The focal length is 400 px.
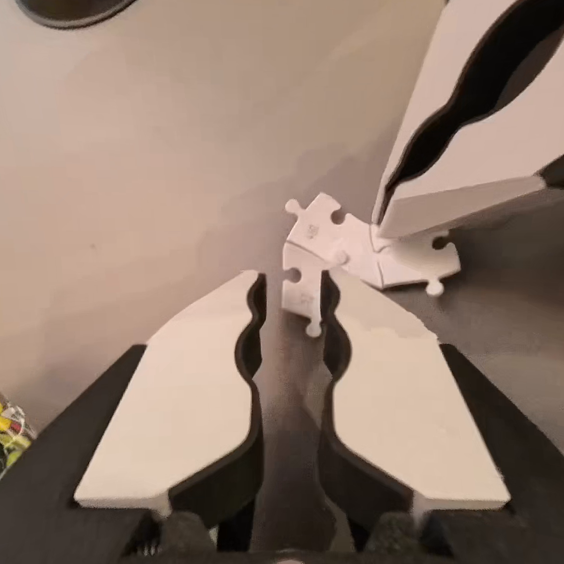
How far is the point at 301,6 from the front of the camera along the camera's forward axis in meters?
0.192

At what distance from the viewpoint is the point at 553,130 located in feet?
0.271

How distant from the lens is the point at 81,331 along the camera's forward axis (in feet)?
0.570

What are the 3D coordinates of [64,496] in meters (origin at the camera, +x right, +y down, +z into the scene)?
(-0.034, 0.034, 0.062)

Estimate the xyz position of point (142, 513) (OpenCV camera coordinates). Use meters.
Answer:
(-0.021, 0.035, 0.059)

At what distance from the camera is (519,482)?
6.2cm

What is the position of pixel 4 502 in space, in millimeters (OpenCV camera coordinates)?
(-42, 34, 61)

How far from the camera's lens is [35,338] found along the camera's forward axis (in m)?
0.177

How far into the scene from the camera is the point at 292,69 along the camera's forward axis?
0.185m

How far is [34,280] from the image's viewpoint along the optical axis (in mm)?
185

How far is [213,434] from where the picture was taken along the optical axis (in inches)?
2.80

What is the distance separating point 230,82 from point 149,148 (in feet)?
0.156

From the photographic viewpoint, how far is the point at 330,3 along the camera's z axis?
0.620 ft

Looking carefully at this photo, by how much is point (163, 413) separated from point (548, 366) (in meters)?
0.128
